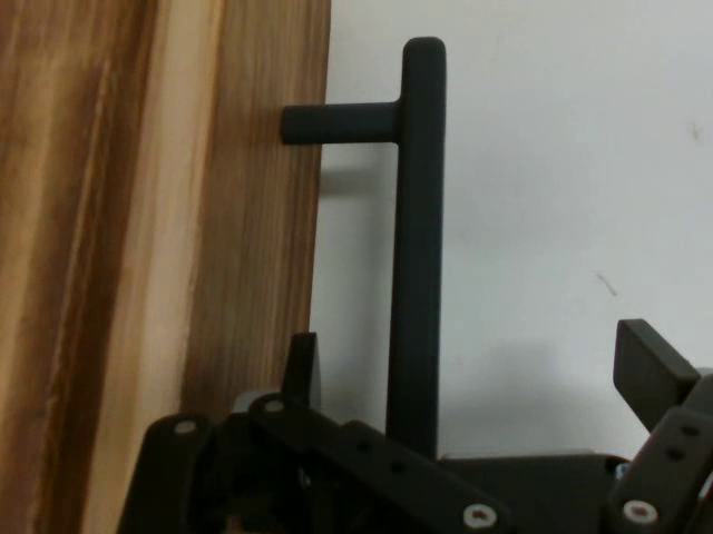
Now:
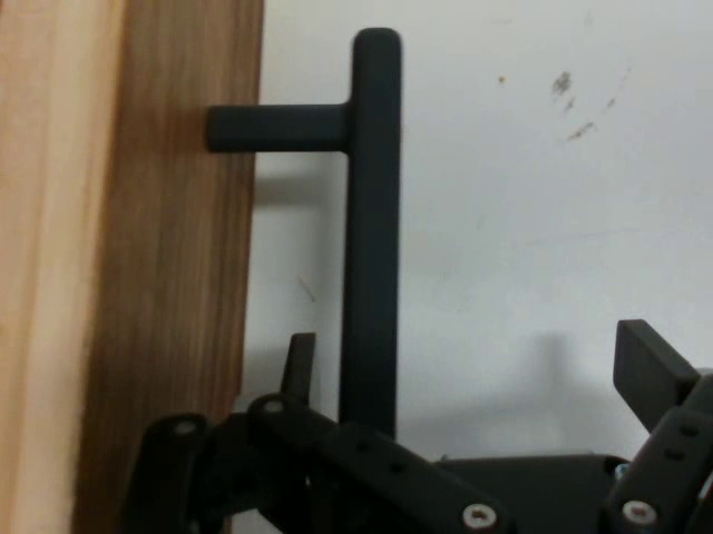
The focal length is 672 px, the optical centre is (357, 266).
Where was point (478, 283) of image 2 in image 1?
out of view
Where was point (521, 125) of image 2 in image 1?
out of view
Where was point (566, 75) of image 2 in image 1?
out of view
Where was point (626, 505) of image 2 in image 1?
on the gripper
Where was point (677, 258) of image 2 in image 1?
out of view
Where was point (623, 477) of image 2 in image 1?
on the gripper
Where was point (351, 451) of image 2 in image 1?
on the gripper
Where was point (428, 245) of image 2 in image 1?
out of view
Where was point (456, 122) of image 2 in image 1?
out of view
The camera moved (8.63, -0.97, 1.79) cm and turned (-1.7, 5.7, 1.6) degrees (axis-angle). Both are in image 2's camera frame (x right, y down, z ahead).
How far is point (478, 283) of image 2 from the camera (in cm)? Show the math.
Match in image 1: out of view, so can't triangulate
Depth ≈ 23.1 cm
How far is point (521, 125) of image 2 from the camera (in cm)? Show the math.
Match in image 1: out of view, so can't triangulate
Depth ≈ 24.3 cm
